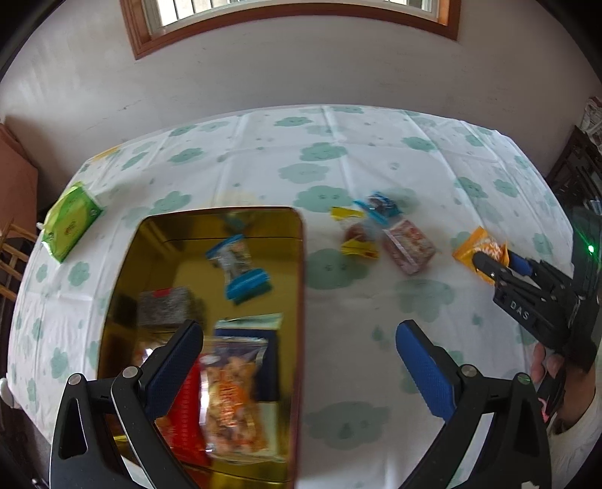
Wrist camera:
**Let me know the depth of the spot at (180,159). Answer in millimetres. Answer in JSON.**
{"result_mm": 338}

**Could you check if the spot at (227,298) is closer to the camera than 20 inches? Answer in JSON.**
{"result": true}

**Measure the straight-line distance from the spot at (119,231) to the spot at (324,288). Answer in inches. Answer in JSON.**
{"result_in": 11.8}

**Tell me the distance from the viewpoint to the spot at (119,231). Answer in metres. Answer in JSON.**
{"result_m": 0.265}

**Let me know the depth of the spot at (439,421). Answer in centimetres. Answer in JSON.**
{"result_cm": 13.6}

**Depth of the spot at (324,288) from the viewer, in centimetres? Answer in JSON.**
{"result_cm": 20.9}

